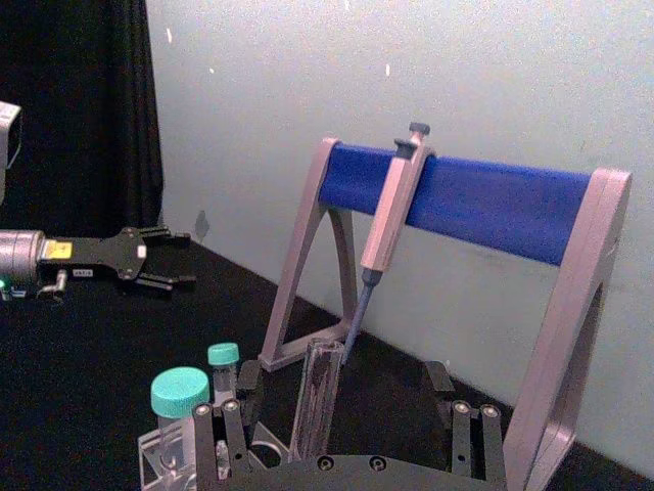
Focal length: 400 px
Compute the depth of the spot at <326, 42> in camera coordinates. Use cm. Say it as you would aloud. Fifty-eight centimetres.
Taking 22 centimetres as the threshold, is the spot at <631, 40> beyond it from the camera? Yes.
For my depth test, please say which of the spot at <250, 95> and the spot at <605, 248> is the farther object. The spot at <250, 95>.
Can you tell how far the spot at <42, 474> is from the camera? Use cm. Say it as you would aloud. Thirty-two centimetres.
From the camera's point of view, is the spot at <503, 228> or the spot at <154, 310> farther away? The spot at <154, 310>.
